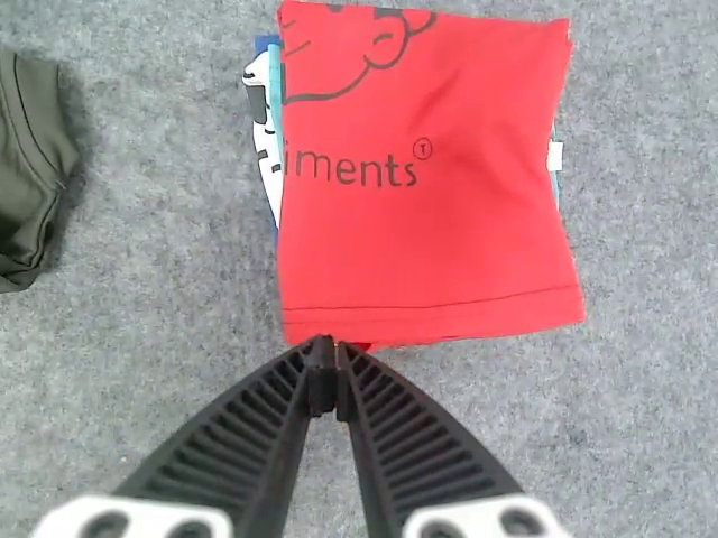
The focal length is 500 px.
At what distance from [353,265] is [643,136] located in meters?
0.257

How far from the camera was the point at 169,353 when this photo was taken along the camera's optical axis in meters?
0.282

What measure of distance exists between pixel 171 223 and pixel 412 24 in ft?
0.550

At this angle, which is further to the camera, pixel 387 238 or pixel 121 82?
pixel 121 82

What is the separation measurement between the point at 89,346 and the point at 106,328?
0.49 inches

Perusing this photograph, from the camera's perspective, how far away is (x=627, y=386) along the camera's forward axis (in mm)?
354

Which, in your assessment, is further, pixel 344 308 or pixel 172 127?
pixel 172 127

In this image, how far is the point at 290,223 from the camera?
9.17 inches

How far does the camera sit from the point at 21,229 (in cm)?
26.4

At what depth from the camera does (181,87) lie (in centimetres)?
28.9

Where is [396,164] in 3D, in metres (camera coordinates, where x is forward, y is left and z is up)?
(0.255, -0.013, 0.053)

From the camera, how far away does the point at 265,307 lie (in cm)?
29.6

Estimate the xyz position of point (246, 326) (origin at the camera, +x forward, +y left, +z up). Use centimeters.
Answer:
(29.3, 7.2, -3.3)

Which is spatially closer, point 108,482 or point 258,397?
point 258,397

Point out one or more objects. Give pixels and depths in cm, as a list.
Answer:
- red shirt [426,181]: 25.6 cm

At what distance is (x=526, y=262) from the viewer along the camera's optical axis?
24.8 centimetres

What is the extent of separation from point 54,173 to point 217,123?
8.9 centimetres

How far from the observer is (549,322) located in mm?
250
